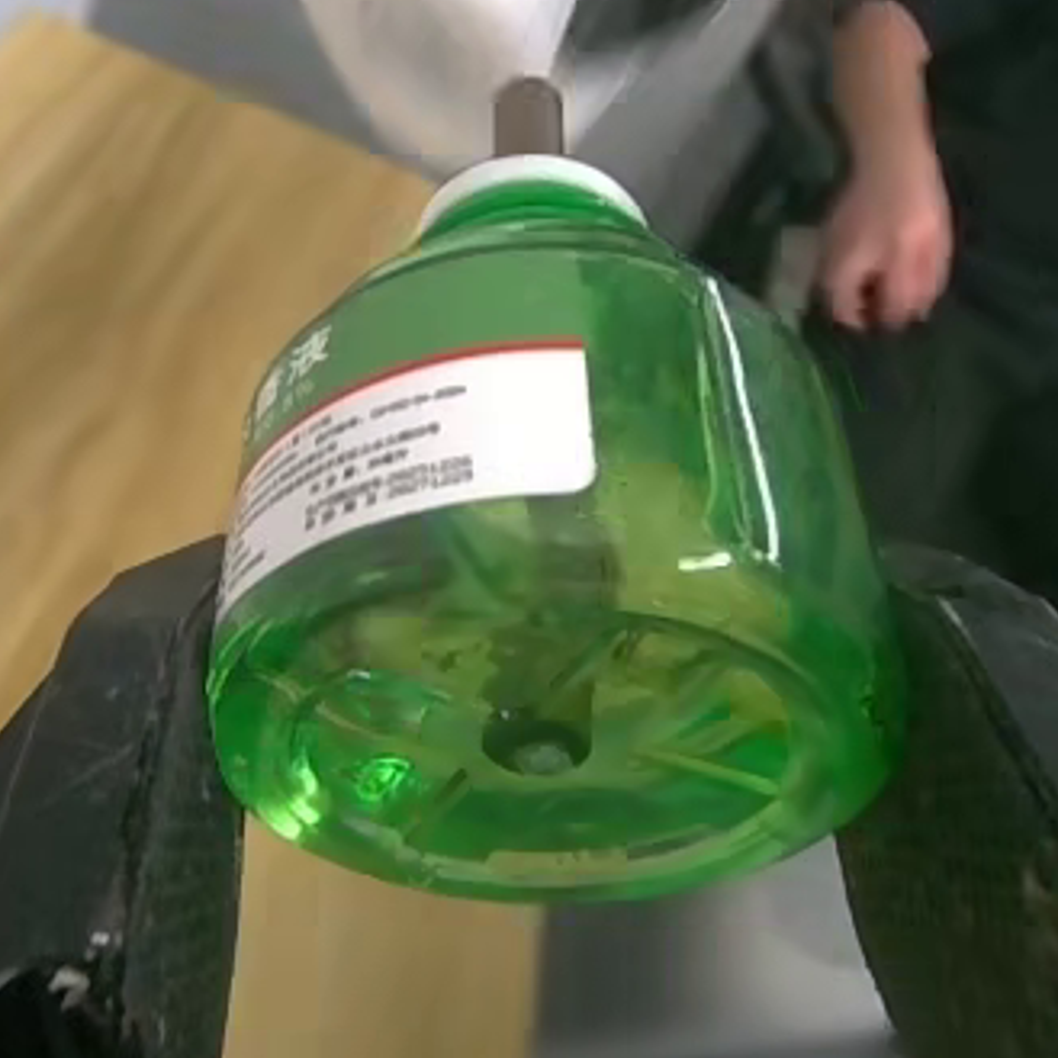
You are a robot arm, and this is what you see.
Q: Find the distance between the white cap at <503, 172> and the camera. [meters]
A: approximately 0.10 m
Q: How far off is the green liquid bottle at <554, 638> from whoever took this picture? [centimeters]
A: approximately 7 cm
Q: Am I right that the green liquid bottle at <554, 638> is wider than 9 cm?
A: no
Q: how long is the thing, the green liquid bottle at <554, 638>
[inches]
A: approximately 2 in
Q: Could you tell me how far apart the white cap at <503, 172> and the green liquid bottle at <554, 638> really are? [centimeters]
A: approximately 5 cm
